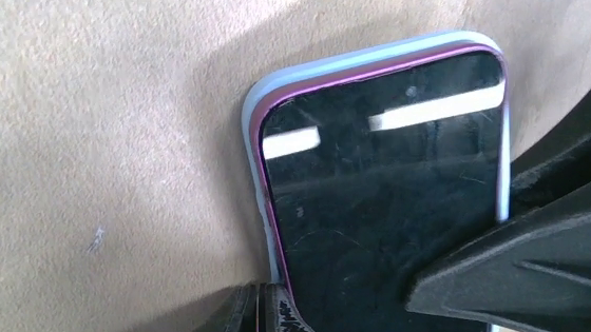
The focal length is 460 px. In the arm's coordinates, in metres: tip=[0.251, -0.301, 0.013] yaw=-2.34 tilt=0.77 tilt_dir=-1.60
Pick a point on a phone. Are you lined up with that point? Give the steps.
Phone: pixel (377, 122)
Going straight down, the gripper lands at: (252, 288)
Gap right in the picture ≈ 0.020 m
Gap up in the picture ≈ 0.057 m
Picture right, in the arm's axes = (cos(yaw), sin(yaw)) = (cos(-2.34), sin(-2.34)) = (-0.696, -0.718)
Picture up, in the arm's axes = (-sin(yaw), cos(yaw)) = (0.718, -0.696)
Move = gap right · picture right + gap up · picture up = 0.020 · (-0.696, -0.718) + 0.057 · (0.718, -0.696) = (0.027, -0.054) m
Target = tip + move = (0.251, -0.301) + (0.027, -0.054) = (0.278, -0.355) m
Length of the move = √(0.027² + (-0.054)²) = 0.060 m
Lined up (within 0.02 m)? 0.060 ≥ 0.02, so no
